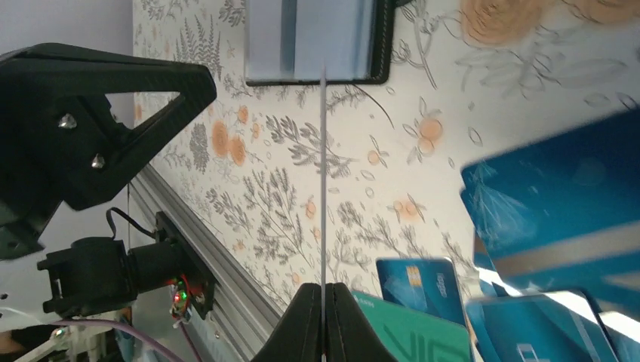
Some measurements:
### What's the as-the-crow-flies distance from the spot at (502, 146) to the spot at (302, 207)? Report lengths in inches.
6.1 inches

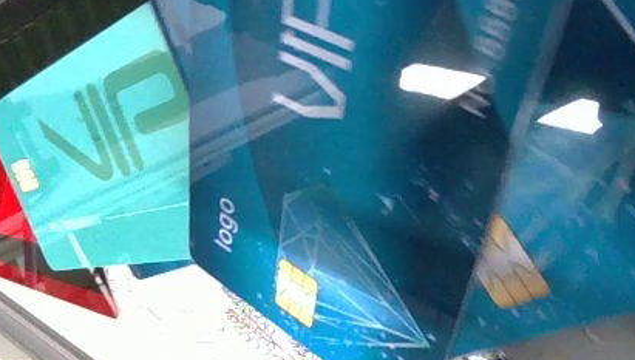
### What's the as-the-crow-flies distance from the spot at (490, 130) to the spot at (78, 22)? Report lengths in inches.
2.2 inches

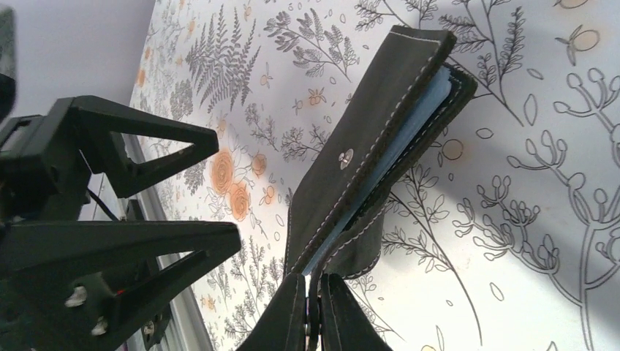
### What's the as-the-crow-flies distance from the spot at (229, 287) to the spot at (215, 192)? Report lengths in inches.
3.3 inches

